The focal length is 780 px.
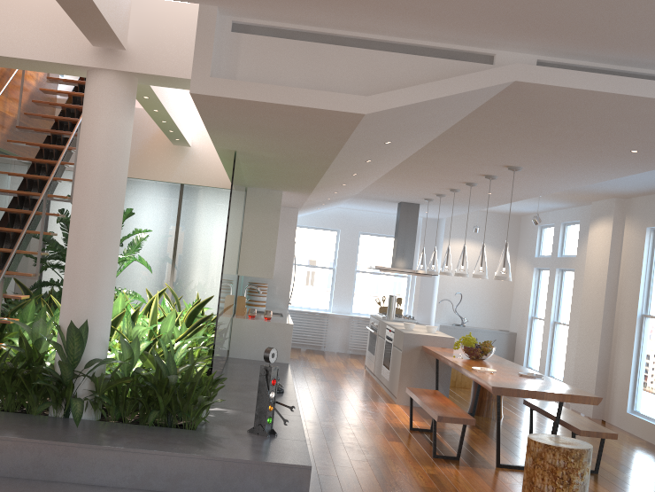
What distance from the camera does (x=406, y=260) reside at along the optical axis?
1129 cm

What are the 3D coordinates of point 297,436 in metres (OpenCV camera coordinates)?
(-0.19, 1.24, 5.09)

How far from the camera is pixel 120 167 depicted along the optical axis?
502 centimetres

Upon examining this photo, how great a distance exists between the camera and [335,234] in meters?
14.0

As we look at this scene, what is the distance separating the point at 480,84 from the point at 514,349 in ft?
32.1

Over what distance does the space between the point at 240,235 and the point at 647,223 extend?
4.64m

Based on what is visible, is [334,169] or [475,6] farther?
[334,169]

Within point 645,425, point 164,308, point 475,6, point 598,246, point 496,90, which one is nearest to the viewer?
point 475,6

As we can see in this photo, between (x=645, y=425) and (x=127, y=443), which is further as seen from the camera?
(x=645, y=425)

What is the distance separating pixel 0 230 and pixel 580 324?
285 inches

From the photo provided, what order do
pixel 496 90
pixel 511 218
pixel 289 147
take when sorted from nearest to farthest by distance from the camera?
pixel 496 90 → pixel 289 147 → pixel 511 218

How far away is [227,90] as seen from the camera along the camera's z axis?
3876 mm

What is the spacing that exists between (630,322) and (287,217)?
4.76 metres

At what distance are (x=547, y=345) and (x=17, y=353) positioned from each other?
332 inches

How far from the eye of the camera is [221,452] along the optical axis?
175 inches

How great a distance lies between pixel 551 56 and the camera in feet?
13.5

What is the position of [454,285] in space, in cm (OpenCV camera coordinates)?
(217, 68, 1348)

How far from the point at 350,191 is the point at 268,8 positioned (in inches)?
245

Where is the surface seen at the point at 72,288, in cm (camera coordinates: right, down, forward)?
(-162, 27, 493)

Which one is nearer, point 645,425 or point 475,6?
point 475,6

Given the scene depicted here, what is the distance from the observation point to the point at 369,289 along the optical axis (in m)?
14.0

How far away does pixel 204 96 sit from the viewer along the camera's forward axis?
3903 millimetres

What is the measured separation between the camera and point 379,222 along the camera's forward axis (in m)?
13.9
